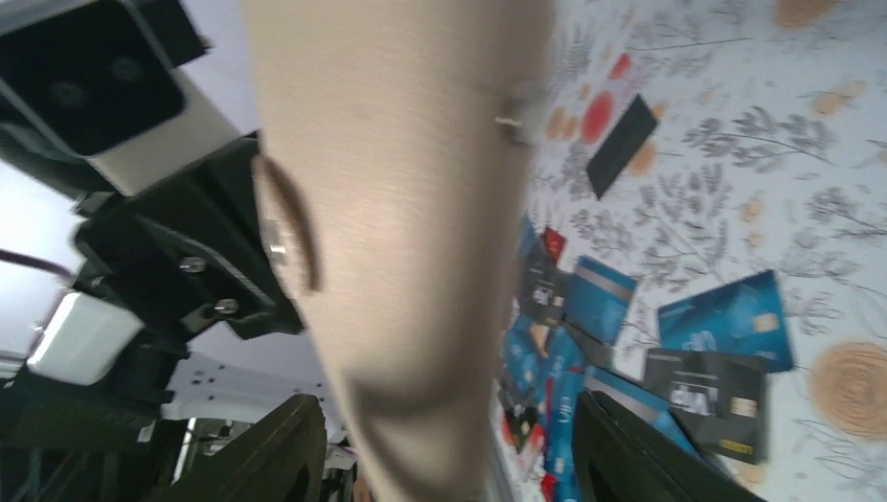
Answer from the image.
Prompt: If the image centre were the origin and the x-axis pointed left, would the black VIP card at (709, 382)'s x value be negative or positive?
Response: negative

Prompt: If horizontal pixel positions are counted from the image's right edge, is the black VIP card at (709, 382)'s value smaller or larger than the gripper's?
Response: smaller

